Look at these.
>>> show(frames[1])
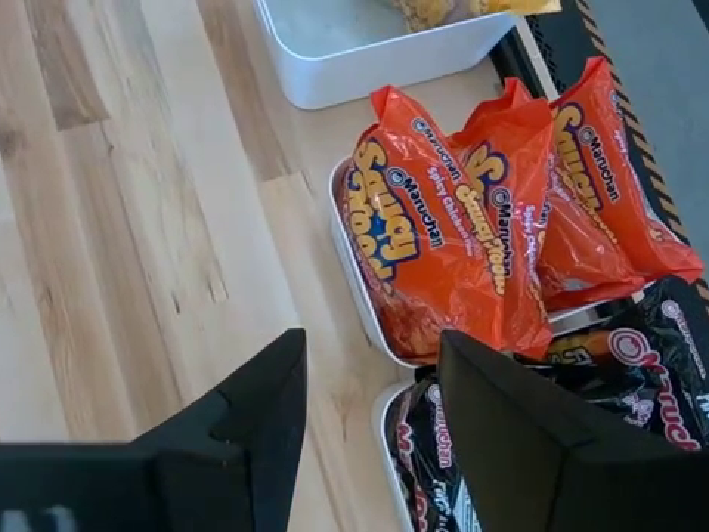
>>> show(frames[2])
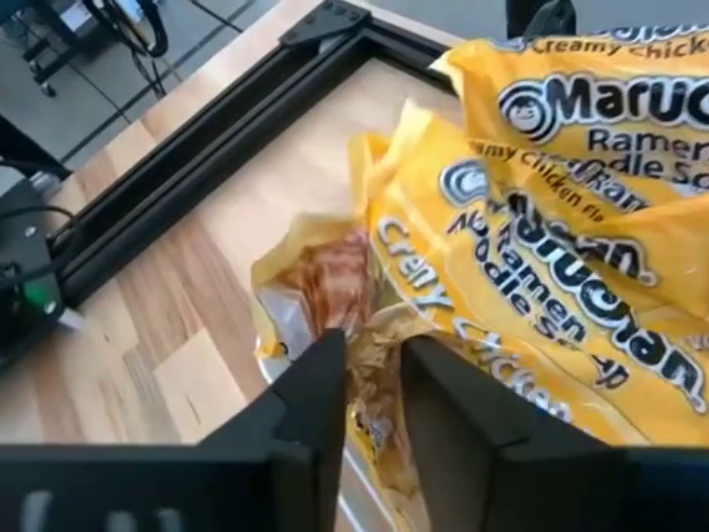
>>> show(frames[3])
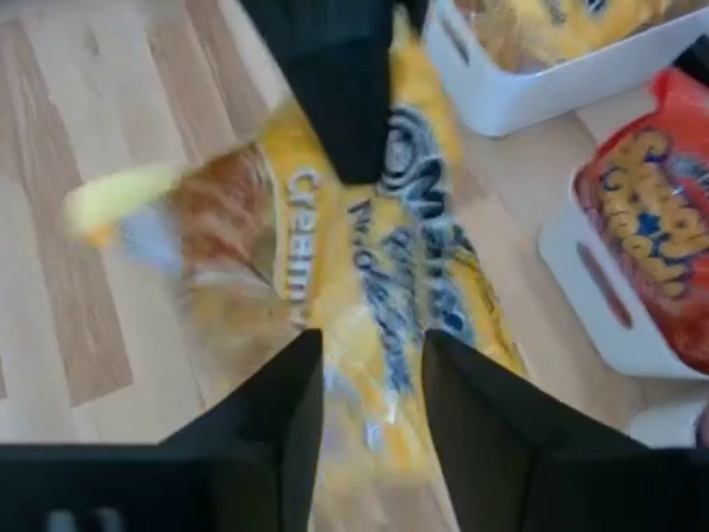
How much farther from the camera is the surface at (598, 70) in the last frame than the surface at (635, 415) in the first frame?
58 mm
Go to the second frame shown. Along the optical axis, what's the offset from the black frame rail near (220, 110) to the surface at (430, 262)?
-257 mm
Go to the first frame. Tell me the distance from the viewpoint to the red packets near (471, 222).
232 mm
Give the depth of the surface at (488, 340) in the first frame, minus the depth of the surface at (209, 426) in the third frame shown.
161 mm
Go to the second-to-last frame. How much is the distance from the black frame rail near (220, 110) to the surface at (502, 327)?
341 mm
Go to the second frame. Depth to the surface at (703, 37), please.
144 mm
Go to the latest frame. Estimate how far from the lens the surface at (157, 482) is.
32 mm
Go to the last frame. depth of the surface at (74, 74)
411 mm
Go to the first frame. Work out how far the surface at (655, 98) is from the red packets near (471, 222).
1597 mm
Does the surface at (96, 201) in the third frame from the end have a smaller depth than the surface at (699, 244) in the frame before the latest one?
no
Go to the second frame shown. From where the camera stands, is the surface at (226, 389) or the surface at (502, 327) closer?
the surface at (502, 327)
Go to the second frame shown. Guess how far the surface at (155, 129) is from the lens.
455 mm
